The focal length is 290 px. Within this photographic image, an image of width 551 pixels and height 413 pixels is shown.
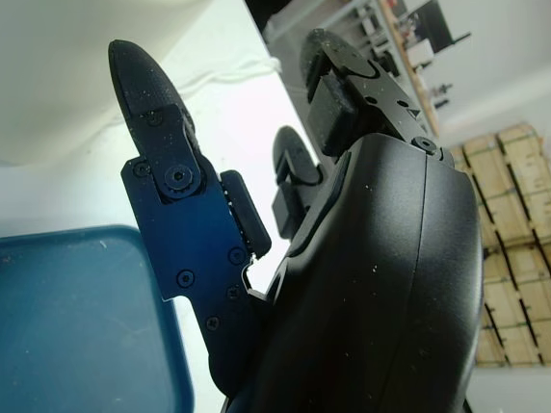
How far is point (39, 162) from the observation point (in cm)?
18.8

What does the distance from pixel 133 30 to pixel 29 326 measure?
0.166 m

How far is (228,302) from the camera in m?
0.072

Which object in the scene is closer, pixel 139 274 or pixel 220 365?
pixel 220 365

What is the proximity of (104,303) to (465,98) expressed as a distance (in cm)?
293.6

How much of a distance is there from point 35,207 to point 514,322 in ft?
9.908

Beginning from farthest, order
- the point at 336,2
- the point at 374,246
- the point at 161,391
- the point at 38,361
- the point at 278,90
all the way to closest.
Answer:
the point at 336,2 → the point at 278,90 → the point at 161,391 → the point at 38,361 → the point at 374,246

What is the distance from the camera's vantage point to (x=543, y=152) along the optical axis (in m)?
1.969

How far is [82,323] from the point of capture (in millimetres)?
180

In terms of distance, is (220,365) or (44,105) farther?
(44,105)

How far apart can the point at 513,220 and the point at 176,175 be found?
2714 millimetres

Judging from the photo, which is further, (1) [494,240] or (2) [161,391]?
(1) [494,240]

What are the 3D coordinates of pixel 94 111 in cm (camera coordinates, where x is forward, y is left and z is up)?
(16.8, 10.6, 5.6)

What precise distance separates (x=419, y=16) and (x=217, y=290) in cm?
291.0

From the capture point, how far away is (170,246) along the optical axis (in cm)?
7.3

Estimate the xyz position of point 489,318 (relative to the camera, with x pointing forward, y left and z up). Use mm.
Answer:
(2345, -1738, -906)

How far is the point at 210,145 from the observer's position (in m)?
0.322

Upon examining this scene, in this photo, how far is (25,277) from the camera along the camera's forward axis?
16.5cm

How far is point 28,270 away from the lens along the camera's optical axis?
0.548 ft

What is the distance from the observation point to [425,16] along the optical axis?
2.240 metres

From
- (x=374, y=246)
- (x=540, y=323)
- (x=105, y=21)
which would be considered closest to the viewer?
(x=374, y=246)

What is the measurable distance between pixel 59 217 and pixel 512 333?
3069mm

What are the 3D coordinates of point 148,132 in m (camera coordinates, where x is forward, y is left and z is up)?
(0.077, 0.034, 0.020)
